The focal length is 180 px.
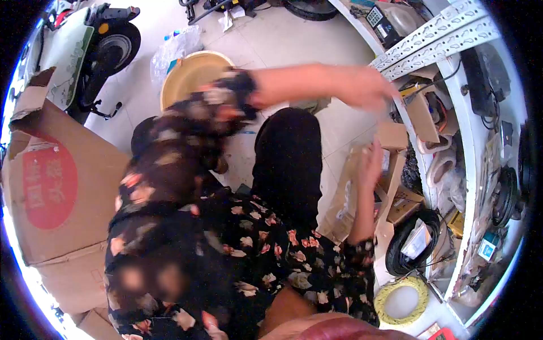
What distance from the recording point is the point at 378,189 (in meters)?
0.603

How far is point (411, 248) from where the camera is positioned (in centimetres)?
51.3

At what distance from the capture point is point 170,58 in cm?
56.8

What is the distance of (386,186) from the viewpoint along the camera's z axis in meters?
0.594

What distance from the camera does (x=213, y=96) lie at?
0.194 meters

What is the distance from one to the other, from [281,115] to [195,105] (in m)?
0.193

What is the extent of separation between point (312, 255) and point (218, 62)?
765 mm

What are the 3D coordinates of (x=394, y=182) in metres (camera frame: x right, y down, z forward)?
(0.533, 0.074, 0.579)

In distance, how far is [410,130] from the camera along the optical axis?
52.5cm

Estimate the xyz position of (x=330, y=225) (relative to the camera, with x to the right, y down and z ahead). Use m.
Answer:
(0.302, 0.283, 0.740)

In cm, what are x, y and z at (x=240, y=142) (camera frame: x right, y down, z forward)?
(-11.8, -10.3, 80.4)

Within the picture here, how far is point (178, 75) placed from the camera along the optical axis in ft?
2.078

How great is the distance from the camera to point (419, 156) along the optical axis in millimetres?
536

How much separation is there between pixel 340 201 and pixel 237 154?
1.700 ft

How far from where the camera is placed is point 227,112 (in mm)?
204
